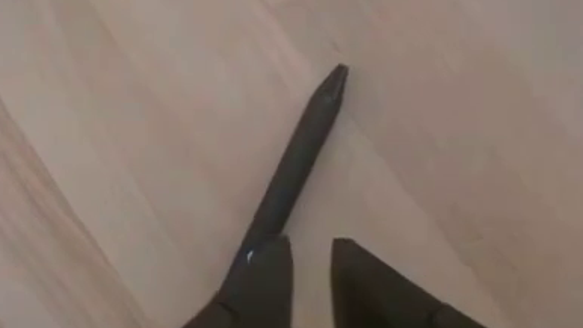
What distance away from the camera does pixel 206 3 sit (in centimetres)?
16.0

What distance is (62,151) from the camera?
164 millimetres

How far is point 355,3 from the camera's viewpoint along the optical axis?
0.155 metres

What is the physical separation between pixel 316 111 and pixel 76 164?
0.084m

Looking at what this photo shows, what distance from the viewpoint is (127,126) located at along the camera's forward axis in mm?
162

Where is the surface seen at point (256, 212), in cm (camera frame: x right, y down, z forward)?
(-1.2, 1.5, 15.5)

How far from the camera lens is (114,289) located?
16.1 cm

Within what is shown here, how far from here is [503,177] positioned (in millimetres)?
149

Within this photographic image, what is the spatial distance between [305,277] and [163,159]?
0.060 m

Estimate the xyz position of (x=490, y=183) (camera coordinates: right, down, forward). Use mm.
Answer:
(59, 6, 149)

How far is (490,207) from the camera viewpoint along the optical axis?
0.149 m

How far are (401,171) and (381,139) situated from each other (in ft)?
0.037

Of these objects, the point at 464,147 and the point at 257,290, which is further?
the point at 464,147

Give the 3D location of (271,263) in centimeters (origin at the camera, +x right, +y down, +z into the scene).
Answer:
(-0.4, 1.7, 8.4)

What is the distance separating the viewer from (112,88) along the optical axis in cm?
16.3

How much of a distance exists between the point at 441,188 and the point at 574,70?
51 millimetres

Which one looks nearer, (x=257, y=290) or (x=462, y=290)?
(x=257, y=290)

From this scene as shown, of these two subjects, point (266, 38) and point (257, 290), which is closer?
point (257, 290)

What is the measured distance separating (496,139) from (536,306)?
50 mm

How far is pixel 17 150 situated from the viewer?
0.166 m

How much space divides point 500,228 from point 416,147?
0.034 m
